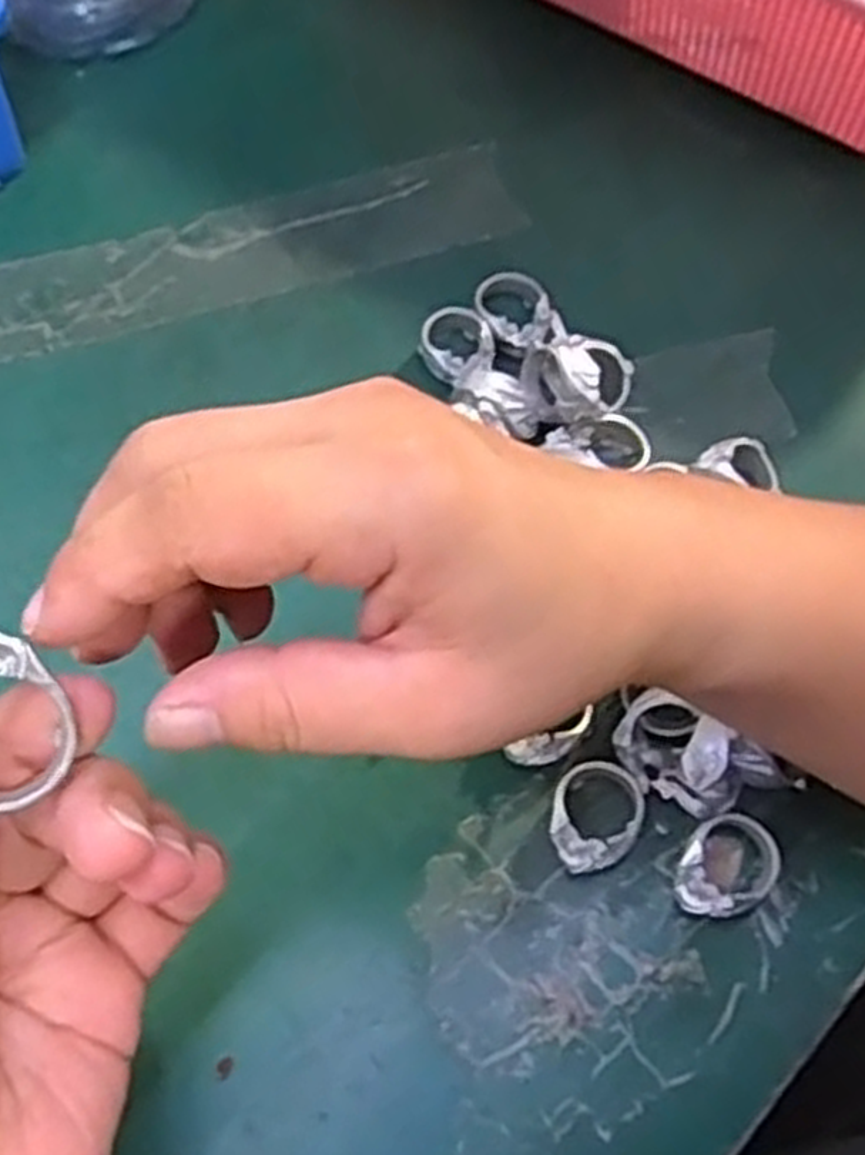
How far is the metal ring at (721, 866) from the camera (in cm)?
31.3
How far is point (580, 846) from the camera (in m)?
0.31
